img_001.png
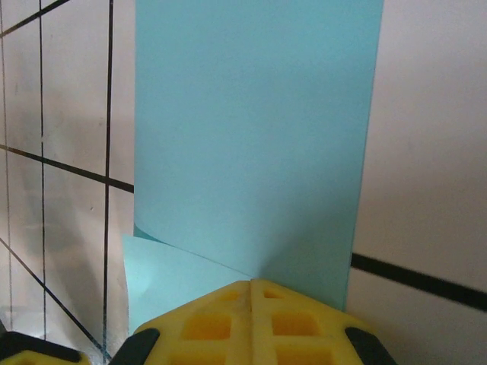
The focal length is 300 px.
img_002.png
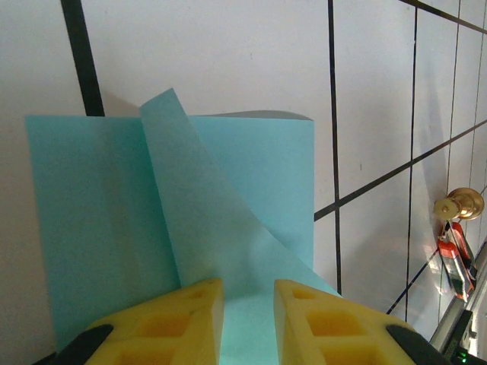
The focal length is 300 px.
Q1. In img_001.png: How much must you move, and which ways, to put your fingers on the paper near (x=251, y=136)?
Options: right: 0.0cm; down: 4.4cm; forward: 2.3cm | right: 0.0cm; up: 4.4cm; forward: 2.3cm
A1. right: 0.0cm; up: 4.4cm; forward: 2.3cm

